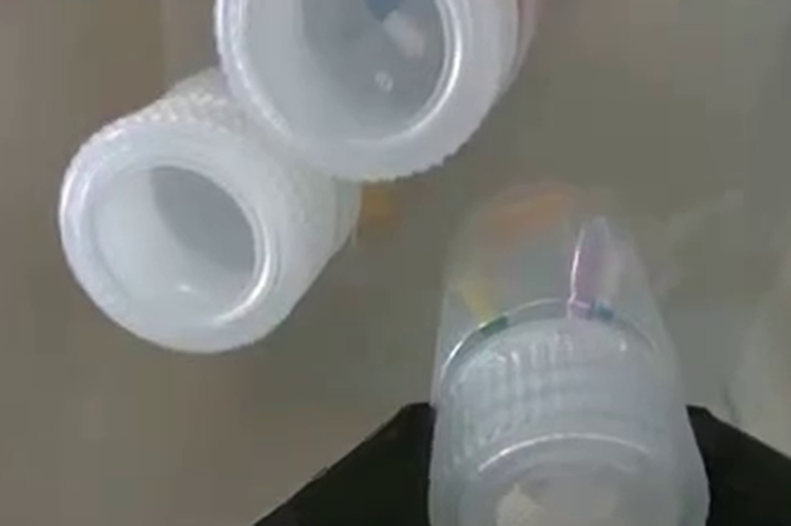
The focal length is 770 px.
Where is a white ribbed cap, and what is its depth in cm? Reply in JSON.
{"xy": [207, 226], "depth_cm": 10.3}
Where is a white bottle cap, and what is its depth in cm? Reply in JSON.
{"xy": [339, 39], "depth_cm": 8.9}
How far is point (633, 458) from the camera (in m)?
0.08
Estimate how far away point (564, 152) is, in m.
0.15
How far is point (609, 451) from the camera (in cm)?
8.1
